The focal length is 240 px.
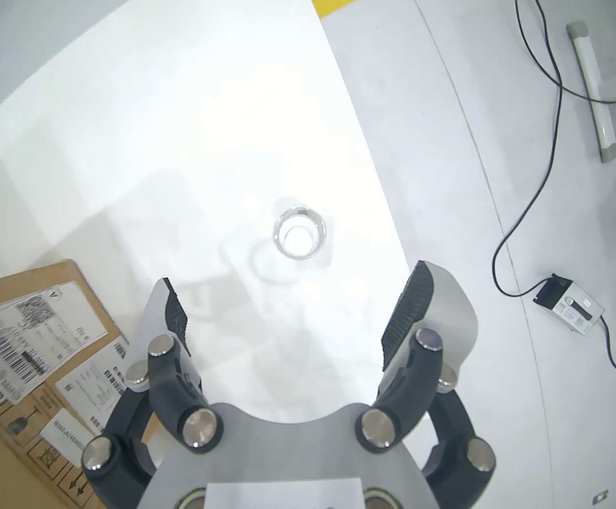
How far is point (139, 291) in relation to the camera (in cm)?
28.2

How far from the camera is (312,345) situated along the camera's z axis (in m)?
0.301

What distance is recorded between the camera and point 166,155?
0.797ft

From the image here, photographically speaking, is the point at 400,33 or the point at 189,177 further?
the point at 400,33

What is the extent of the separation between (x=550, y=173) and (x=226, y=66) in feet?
3.583

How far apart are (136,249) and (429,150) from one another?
85.7cm

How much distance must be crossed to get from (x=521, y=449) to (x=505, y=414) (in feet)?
0.887

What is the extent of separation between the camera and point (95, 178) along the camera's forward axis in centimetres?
24.7

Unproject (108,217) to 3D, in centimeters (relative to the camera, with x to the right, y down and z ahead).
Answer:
(-22.7, -4.1, 25.8)

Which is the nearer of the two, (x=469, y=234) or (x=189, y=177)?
(x=189, y=177)

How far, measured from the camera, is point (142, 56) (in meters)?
0.218

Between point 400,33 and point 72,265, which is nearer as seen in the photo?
point 72,265

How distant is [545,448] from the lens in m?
1.057

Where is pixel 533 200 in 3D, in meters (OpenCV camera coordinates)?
(0.787, -0.186, 0.808)

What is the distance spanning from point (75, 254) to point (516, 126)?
117.5 centimetres

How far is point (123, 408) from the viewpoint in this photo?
0.071 metres

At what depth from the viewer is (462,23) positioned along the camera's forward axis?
693 mm
